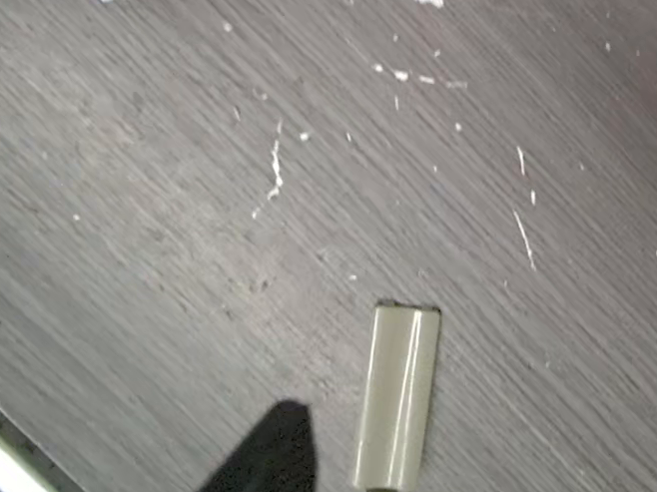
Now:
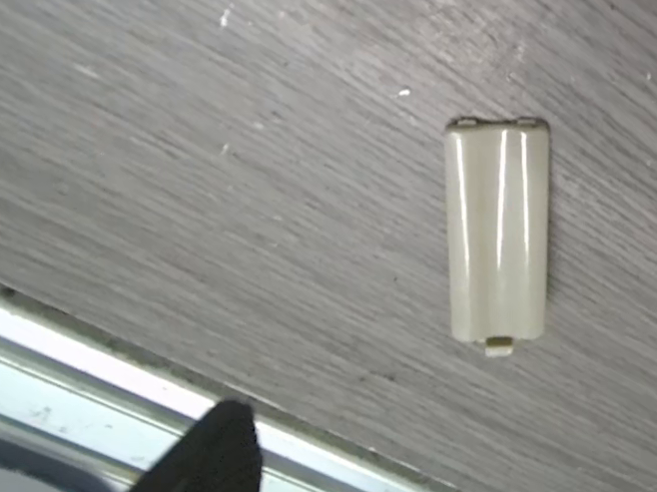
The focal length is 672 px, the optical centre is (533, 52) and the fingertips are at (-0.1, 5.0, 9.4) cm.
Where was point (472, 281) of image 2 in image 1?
[370, 434]
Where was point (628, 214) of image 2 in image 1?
[487, 391]
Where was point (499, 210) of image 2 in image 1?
[400, 375]
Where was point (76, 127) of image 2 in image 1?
[126, 278]
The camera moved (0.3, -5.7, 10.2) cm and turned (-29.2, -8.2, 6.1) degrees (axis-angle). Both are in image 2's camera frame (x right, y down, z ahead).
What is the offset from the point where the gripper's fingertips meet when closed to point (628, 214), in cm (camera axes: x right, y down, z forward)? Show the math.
Same point in image 1: (487, 391)
Lens distortion: small, but non-square pixels can throw off triangulation
Depth by eye ≈ 16.7 cm
Right of the camera ≈ 2.4 cm
Down from the camera ≈ 3.8 cm
Offset = (right, down, depth) − fingertips = (2.4, 3.8, 16.7) − (-0.1, 5.0, 9.4) = (2.5, -1.2, 7.3) cm
If I closed now, would that point be between the fingertips? no
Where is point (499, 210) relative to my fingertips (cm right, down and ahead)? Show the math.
Same point in image 1: (400, 375)
Lens distortion: small, but non-square pixels can throw off triangulation
Depth by eye ≈ 15.7 cm
Right of the camera ≈ -0.8 cm
Down from the camera ≈ 3.5 cm
Offset = (right, down, depth) − fingertips = (-0.8, 3.5, 15.7) − (-0.1, 5.0, 9.4) = (-0.7, -1.5, 6.3) cm
If I closed now, would that point be between the fingertips? no
